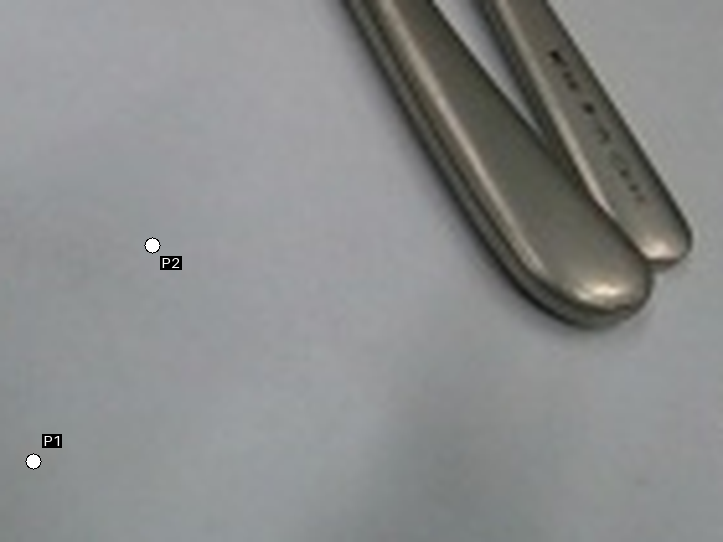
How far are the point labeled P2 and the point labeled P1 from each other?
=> Best guess: 35 mm.
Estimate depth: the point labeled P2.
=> The depth is 148 mm.
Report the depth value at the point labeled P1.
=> I'd estimate 127 mm.
